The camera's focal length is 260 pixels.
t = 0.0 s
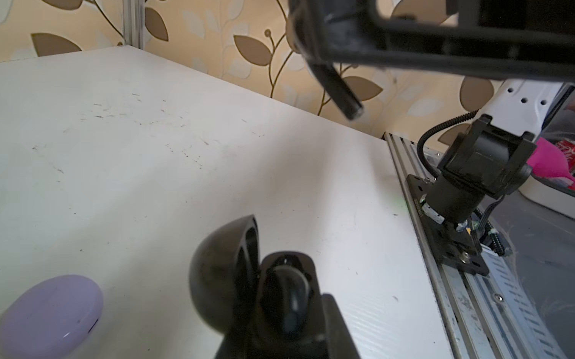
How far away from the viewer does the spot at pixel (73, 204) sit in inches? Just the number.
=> 9.8
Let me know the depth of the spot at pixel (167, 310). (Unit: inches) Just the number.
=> 8.0
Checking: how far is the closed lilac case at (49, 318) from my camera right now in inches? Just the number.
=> 6.4
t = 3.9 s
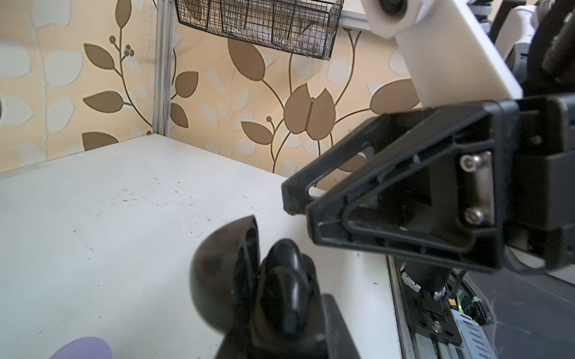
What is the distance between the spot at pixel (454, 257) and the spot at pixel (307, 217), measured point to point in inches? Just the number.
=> 2.6
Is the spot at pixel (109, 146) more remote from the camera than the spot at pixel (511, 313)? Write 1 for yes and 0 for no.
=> 1
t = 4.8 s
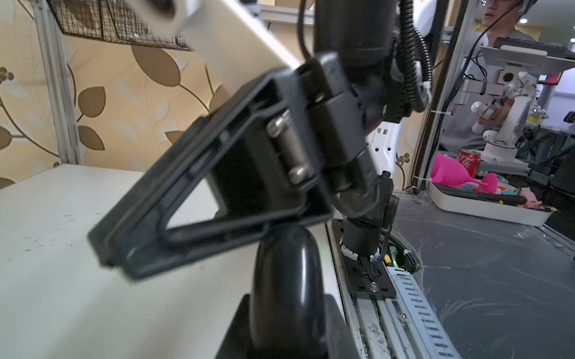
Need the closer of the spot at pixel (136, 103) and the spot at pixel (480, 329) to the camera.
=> spot at pixel (480, 329)
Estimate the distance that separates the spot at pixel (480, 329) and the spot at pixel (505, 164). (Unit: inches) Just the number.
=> 38.7
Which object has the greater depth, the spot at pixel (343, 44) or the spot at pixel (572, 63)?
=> spot at pixel (572, 63)
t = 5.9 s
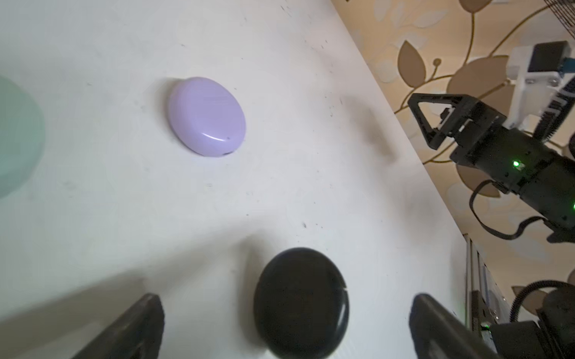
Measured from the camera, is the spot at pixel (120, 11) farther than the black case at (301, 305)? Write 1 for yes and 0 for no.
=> 1
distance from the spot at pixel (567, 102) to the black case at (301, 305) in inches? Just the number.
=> 13.6
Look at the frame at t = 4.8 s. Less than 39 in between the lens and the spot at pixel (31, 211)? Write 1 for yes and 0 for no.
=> 1
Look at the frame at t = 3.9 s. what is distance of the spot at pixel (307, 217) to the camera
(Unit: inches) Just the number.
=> 4.0
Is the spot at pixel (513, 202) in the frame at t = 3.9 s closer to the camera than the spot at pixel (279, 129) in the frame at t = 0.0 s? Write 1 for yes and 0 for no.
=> 1
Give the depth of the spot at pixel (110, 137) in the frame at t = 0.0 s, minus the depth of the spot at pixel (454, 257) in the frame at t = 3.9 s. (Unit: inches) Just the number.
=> 9.2
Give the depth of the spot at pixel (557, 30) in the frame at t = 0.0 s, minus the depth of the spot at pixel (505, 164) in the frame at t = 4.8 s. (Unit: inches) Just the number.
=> -39.1
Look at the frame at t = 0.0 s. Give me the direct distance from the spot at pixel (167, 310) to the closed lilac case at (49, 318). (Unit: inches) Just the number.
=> 2.7
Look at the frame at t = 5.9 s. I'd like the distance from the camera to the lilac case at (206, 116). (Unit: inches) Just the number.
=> 5.7
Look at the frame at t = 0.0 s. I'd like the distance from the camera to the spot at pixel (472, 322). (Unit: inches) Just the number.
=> 10.9
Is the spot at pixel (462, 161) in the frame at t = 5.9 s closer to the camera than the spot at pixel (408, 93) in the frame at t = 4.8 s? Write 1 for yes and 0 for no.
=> 0
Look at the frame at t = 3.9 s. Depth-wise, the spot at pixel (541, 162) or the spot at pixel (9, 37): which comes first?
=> spot at pixel (541, 162)
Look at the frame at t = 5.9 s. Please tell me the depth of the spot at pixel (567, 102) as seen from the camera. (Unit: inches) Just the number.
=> 10.4
